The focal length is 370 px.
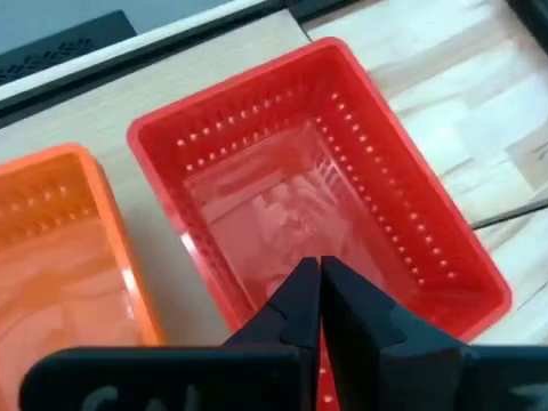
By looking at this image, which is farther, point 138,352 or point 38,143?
point 38,143

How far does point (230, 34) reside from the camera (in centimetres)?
28.0

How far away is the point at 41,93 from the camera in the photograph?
25.9 cm

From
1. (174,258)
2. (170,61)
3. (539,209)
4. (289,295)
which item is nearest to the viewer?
(289,295)

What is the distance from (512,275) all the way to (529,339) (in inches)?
1.88

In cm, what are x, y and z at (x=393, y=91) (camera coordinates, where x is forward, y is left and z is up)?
(31.2, -10.1, 9.6)

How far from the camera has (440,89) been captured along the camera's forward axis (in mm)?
318

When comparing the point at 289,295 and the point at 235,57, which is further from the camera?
the point at 235,57

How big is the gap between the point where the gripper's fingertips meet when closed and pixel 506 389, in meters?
0.074

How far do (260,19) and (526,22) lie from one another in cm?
25.9

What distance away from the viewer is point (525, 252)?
0.943 ft

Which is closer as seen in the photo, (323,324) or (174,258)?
(323,324)

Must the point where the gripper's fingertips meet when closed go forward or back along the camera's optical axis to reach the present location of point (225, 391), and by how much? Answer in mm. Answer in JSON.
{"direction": "back", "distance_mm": 73}

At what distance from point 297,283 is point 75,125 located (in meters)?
0.223

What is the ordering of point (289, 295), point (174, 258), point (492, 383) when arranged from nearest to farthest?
point (492, 383) < point (289, 295) < point (174, 258)

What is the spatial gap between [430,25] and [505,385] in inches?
14.58

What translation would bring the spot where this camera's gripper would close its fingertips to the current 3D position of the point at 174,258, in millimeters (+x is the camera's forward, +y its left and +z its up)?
(129, 77, -14)

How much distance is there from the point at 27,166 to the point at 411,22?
324mm

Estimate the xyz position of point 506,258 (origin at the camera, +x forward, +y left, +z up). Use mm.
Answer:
(284, -183, -42)

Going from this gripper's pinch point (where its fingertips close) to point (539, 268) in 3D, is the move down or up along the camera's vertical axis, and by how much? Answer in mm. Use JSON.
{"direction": "down", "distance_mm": 30}

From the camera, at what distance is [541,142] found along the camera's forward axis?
12.42 inches

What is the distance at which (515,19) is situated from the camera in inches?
13.66

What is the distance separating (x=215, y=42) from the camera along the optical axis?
27.5 centimetres

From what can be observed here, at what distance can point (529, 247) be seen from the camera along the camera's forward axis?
0.947 ft

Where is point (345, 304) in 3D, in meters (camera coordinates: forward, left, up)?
(0.075, -0.015, -0.020)

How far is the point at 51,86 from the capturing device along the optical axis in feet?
0.856
